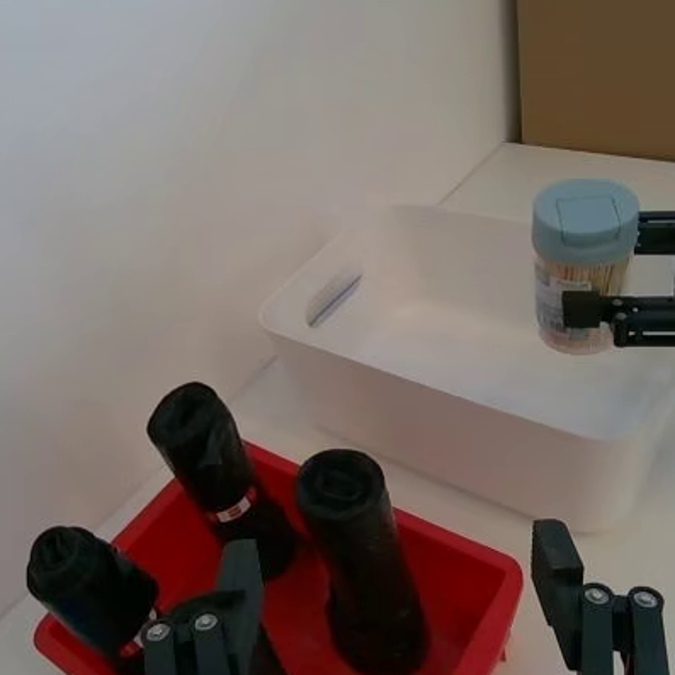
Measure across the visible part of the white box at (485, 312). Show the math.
Real span ≈ 21.7 cm
Edges: (422, 471), (521, 223)
Span in pixels = √((521 - 422)² + (471 - 223)²) = 267 px
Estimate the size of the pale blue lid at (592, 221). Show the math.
Real span ≈ 4.8 cm
Edges: (535, 218), (637, 224)
Span in pixels = √((637 - 535)² + (224 - 218)²) = 102 px
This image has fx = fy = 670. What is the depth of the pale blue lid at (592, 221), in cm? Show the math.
Depth = focal length × real span / span in pixels = 670 × 4.8 / 102 = 31.5 cm
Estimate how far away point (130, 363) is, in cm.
52.2
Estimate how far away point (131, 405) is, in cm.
53.5
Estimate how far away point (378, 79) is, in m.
0.679
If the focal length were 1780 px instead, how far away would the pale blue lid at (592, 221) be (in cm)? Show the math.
Depth = focal length × real span / span in pixels = 1780 × 4.8 / 102 = 83.8 cm
